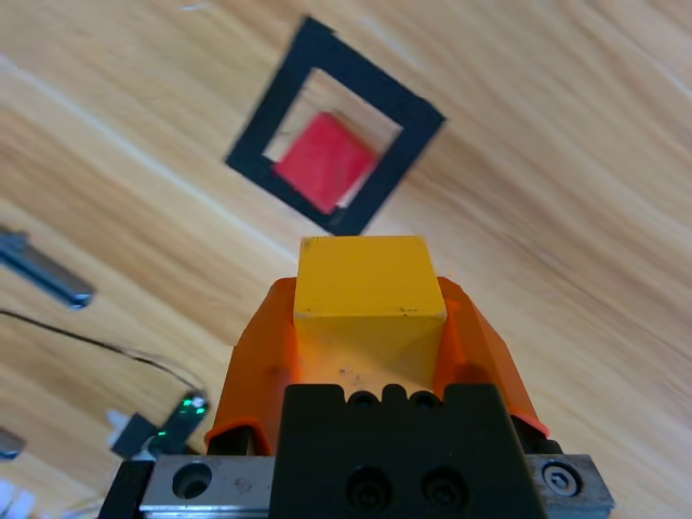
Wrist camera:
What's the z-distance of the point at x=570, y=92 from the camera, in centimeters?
24.1 centimeters

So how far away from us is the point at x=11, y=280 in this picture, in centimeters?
32.8 centimeters

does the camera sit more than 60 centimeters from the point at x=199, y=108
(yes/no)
no

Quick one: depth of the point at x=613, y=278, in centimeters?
27.3 centimeters

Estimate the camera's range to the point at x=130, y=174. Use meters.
0.288 meters

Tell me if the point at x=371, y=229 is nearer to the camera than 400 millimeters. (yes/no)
yes

